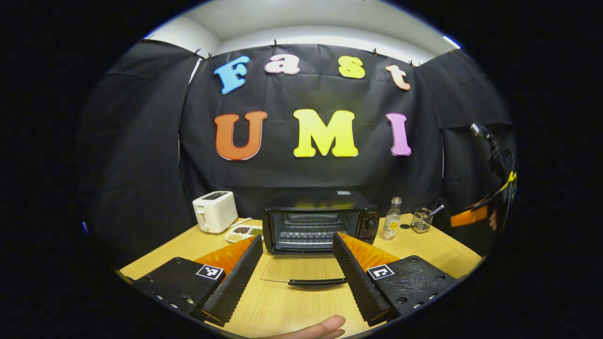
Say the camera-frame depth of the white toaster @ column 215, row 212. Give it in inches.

20in

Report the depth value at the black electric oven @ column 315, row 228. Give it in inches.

21in

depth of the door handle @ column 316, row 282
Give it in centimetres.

28cm

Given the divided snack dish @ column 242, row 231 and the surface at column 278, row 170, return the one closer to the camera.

the divided snack dish @ column 242, row 231

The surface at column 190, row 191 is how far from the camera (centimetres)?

73cm

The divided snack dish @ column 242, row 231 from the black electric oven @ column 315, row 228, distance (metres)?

0.30m

